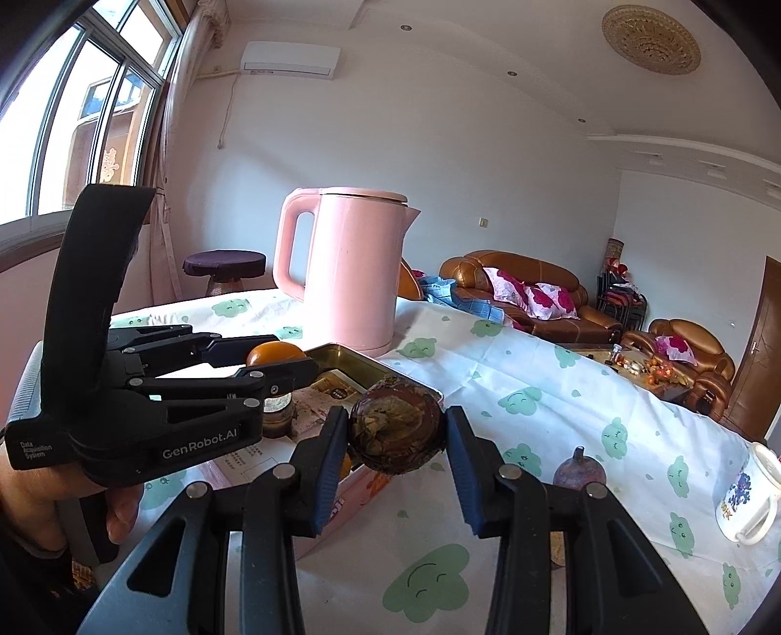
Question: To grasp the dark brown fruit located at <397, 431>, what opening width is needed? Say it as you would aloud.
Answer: Four centimetres

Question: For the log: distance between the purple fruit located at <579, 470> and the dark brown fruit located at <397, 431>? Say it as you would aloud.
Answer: Twenty centimetres

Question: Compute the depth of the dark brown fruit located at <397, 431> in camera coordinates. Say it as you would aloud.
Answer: Ten centimetres

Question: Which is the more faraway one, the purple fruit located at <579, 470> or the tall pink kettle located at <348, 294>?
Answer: The tall pink kettle

